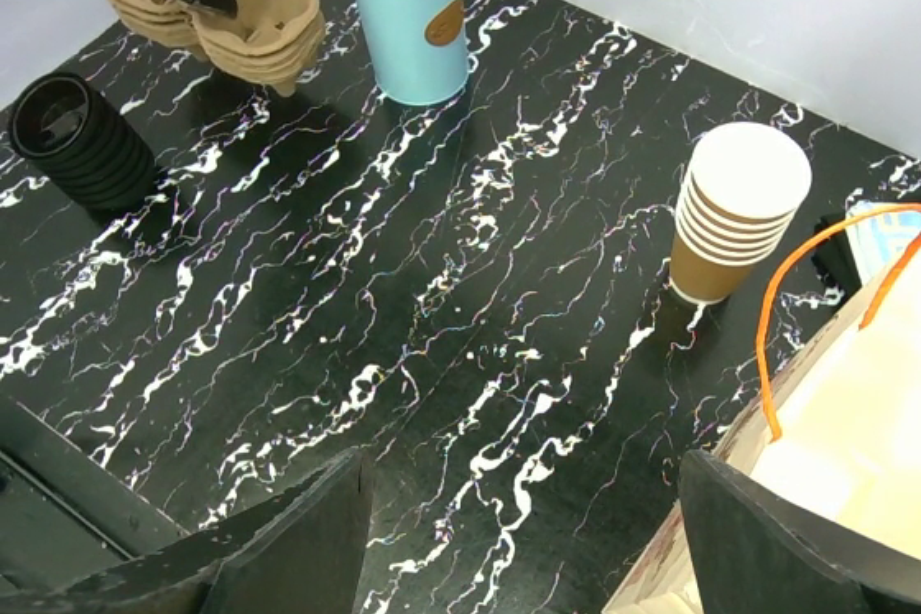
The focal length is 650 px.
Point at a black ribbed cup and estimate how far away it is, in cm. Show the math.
Pixel: (63, 127)
Opposite edges: (51, 180), (114, 109)
Size in pixels = sqrt((114 - 51)^2 + (180 - 109)^2) = 95 px
True size: about 8.8 cm
Distance from the camera = focal length * true size / size in pixels = 650 * 8.8 / 95 = 60.2 cm
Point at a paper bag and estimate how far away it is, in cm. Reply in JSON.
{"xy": [915, 415], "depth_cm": 28.7}
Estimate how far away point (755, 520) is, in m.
0.100
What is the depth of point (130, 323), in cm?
59.7
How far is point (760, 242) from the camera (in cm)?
49.5
